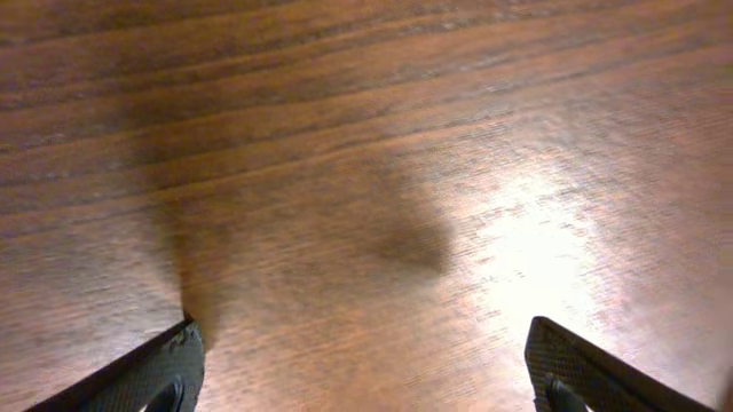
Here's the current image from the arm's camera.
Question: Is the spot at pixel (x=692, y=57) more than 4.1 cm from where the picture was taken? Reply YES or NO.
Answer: YES

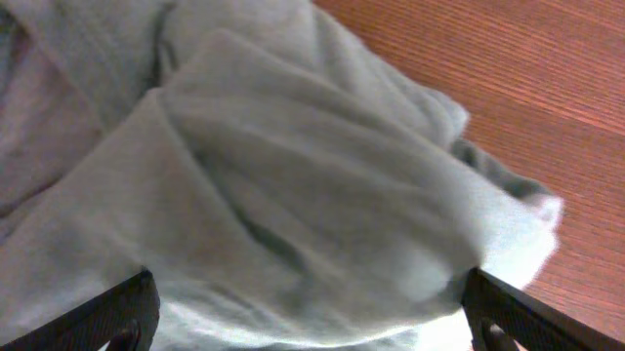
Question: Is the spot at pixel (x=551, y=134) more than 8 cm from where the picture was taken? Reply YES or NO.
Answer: YES

